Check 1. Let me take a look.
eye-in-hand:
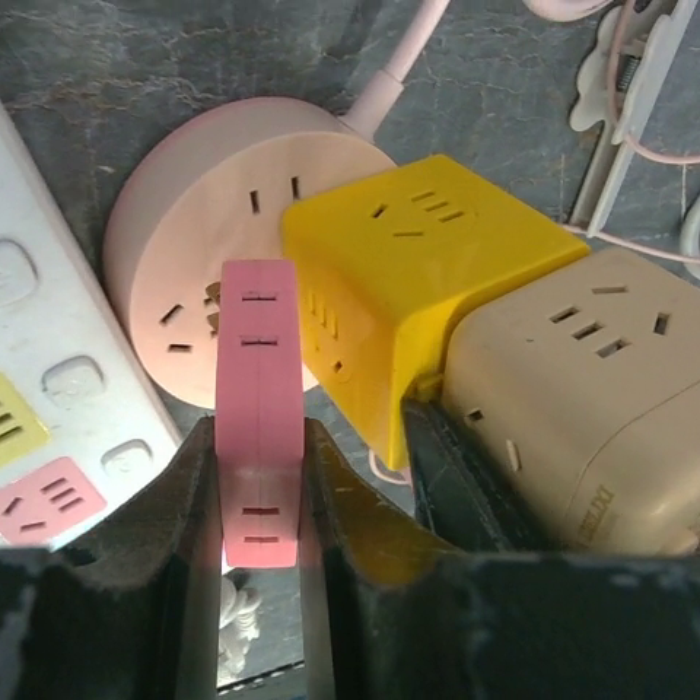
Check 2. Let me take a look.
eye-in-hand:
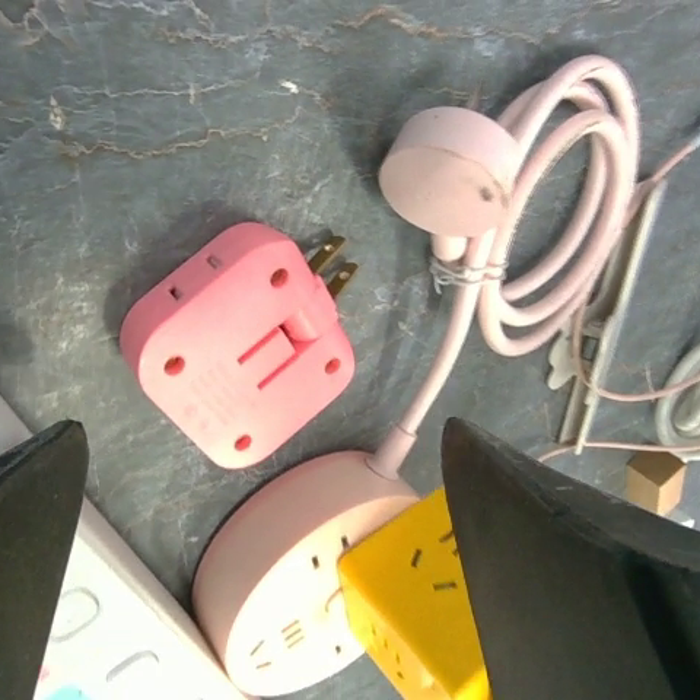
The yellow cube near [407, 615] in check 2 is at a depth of 206mm.
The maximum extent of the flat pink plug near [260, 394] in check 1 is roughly 70mm.
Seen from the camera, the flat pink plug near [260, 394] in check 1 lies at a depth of 128mm.
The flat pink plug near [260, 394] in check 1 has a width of 17mm.
